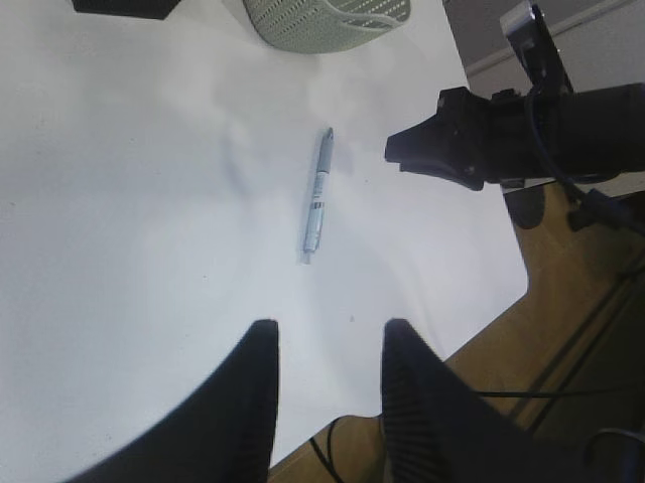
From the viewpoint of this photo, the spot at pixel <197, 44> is 42.9 centimetres away.
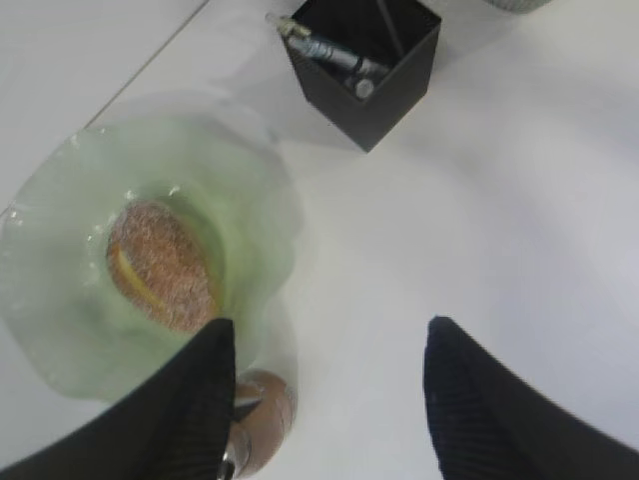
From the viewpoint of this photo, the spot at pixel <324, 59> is 30.8 centimetres away.
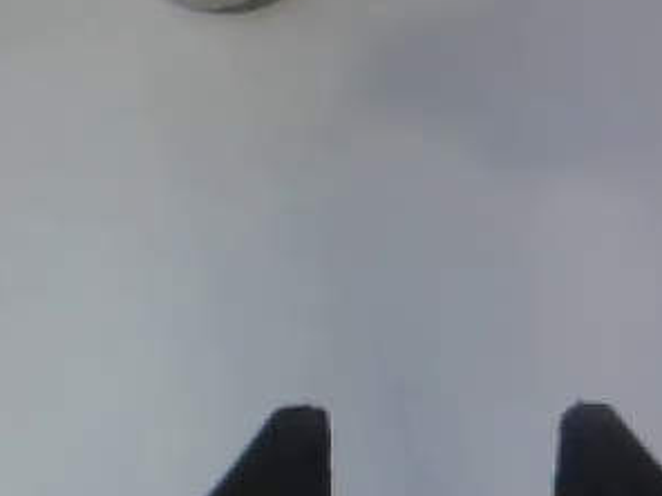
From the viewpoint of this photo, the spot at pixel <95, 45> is 33.3 centimetres away.
